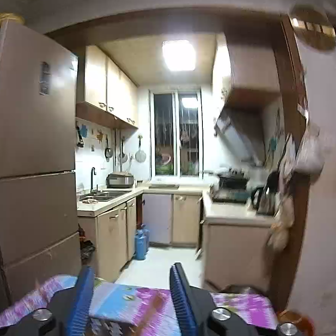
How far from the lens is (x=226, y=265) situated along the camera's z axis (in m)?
1.510

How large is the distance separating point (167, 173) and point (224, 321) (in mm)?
3531

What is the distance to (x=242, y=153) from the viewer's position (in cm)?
241.0

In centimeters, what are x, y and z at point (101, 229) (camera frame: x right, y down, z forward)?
(-51.0, 47.4, 172.0)

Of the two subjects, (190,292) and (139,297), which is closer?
(190,292)

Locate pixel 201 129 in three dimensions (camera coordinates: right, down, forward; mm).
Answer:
(507, -593, 3511)

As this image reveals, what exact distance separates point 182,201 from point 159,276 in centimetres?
102.3

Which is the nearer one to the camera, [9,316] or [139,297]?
[9,316]

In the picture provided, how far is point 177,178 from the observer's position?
139.22 inches

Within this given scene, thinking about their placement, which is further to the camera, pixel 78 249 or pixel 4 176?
pixel 78 249

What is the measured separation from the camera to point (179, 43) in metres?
2.133

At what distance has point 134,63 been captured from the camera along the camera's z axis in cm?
261.5

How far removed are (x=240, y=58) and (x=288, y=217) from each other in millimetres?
1080

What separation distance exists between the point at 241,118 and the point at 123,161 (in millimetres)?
1981

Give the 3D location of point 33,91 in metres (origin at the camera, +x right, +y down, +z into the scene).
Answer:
(-0.568, -0.364, 0.876)

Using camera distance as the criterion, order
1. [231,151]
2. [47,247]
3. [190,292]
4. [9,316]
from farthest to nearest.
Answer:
1. [231,151]
2. [47,247]
3. [9,316]
4. [190,292]

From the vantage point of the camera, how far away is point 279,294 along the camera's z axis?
1.291 meters

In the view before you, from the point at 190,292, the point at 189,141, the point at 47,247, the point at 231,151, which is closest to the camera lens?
the point at 190,292

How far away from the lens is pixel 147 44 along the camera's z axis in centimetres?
215.1

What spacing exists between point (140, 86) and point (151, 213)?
1.910 m

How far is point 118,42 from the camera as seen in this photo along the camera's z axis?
2043 millimetres

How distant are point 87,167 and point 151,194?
2.959ft

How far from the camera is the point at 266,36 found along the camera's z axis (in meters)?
1.410
